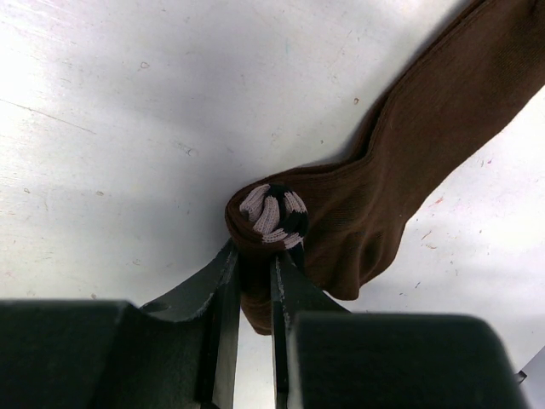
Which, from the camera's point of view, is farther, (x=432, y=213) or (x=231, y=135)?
(x=432, y=213)

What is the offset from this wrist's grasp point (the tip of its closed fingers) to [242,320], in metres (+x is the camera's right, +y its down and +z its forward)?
(-0.011, 0.048, 0.043)

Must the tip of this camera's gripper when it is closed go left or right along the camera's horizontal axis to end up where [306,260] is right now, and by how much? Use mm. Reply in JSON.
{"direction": "right", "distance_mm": 25}

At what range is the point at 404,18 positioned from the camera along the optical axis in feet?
0.44

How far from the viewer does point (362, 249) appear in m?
0.19

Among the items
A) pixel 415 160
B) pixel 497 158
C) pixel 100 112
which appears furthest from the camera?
pixel 497 158

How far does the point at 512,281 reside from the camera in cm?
33.3

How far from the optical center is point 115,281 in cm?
14.4

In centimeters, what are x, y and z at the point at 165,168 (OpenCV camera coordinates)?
(-4.0, -1.5, 12.7)

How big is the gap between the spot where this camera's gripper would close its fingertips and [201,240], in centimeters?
2.6

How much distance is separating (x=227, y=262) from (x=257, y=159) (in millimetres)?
50

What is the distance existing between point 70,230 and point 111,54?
66 millimetres

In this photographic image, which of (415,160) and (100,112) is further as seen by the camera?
(415,160)

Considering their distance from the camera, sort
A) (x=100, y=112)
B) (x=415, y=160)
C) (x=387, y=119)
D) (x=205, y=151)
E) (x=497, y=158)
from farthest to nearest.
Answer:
(x=497, y=158), (x=415, y=160), (x=387, y=119), (x=205, y=151), (x=100, y=112)

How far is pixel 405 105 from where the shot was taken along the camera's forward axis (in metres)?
0.16

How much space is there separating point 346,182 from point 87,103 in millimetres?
110

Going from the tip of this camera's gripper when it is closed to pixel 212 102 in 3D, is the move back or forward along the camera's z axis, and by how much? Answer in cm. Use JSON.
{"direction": "back", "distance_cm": 2.8}

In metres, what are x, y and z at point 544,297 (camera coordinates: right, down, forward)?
(0.335, 0.112, 0.404)

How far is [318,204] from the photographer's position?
161mm

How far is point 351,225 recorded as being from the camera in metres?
0.17

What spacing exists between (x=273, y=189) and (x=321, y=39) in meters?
0.06

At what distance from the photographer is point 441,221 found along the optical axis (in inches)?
8.84

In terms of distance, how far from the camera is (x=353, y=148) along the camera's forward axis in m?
0.16

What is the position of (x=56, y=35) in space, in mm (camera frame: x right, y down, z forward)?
(-61, -49, 94)

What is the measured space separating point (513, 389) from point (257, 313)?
0.13 metres

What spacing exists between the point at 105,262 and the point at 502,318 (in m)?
0.43

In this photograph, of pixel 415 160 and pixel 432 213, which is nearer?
pixel 415 160
